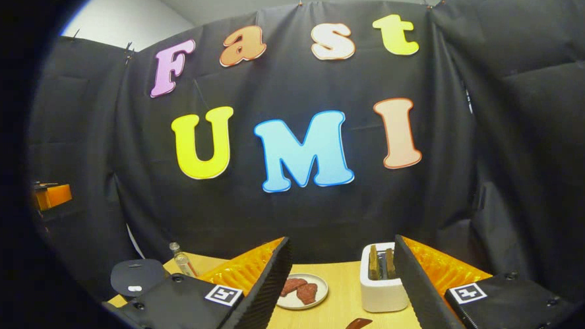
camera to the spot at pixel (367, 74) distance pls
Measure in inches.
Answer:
29.0 inches
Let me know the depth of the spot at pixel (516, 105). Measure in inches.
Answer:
14.2 inches
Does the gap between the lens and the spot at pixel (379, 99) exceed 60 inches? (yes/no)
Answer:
No
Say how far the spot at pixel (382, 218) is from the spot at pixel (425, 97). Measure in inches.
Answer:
23.6 inches
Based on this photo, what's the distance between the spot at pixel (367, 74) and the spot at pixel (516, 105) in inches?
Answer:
23.9 inches
